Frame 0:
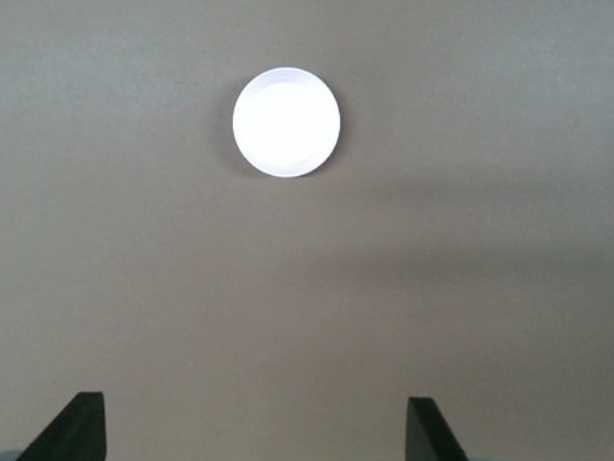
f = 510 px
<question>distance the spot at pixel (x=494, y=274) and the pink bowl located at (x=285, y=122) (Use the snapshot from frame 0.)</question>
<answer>~32.4 cm.</answer>
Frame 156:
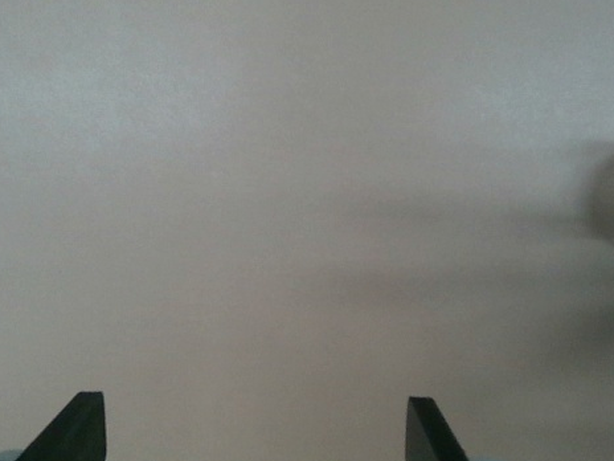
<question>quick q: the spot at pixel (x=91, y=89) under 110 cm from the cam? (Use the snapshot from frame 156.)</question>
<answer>Yes.</answer>
